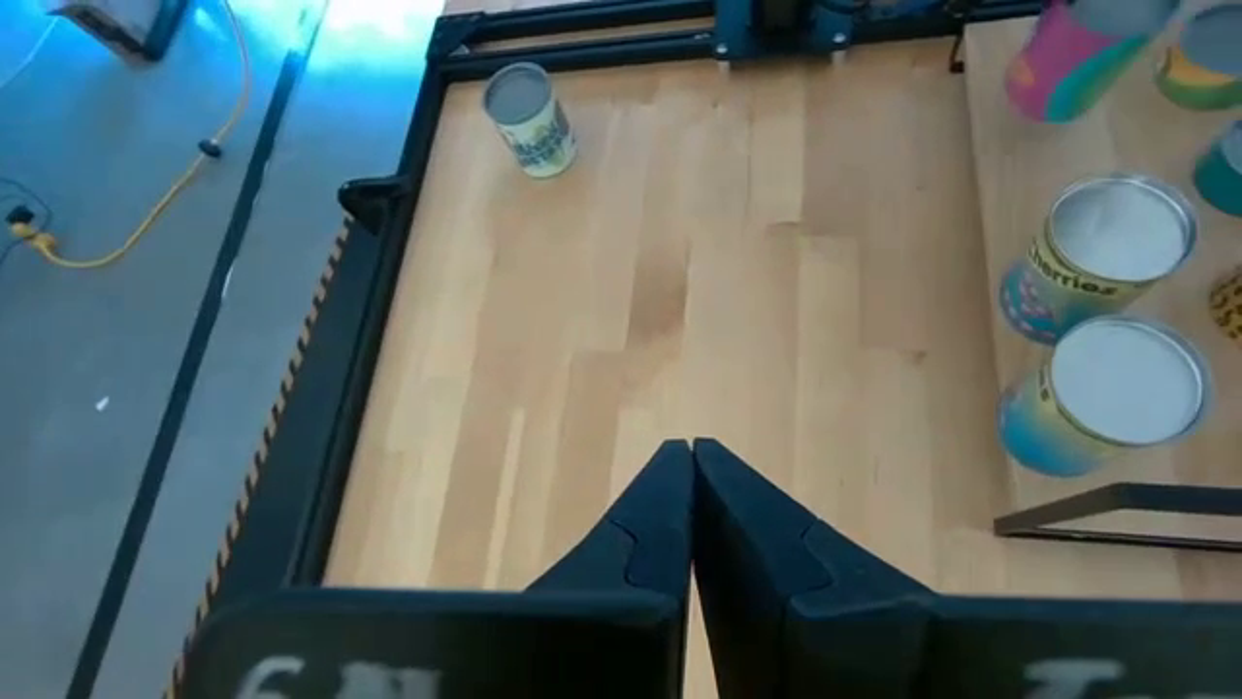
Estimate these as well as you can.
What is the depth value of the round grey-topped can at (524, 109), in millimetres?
550

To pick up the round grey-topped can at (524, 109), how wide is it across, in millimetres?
57

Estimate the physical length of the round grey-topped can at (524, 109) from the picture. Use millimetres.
102

